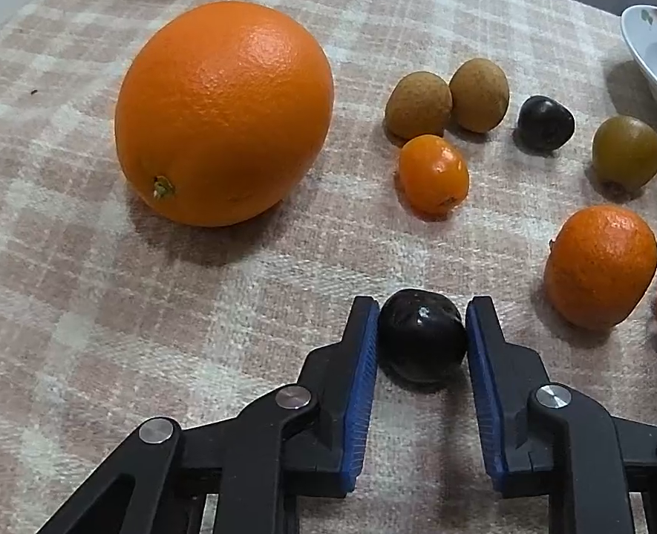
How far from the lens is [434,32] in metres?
0.213

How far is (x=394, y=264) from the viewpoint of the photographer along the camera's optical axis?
142 millimetres

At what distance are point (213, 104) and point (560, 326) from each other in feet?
0.398

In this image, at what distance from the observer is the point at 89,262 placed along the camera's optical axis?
0.132 m

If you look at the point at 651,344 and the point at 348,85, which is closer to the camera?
the point at 651,344

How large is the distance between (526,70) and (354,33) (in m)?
0.094

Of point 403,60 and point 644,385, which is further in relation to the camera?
point 403,60

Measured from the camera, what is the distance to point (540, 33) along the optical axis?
231 mm

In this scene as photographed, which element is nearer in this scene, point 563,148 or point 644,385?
point 644,385

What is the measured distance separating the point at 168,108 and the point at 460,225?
102 mm

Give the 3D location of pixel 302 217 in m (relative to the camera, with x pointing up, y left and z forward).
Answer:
(0.016, 0.009, 0.148)

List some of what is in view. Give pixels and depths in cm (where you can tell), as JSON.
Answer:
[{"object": "green-brown fruit", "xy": [627, 153], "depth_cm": 15.2}, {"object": "kumquat", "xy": [433, 175], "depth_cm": 14.4}, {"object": "checked cloth", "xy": [24, 294]}, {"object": "dark plum", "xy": [422, 344], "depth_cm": 11.2}]

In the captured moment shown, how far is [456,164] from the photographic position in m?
0.145

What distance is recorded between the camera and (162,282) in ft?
0.433

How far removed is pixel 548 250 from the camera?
0.148 m

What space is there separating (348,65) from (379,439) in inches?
6.24

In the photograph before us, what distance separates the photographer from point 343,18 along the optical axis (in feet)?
0.698

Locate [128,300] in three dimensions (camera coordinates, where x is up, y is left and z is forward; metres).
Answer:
(-0.012, 0.060, 0.128)
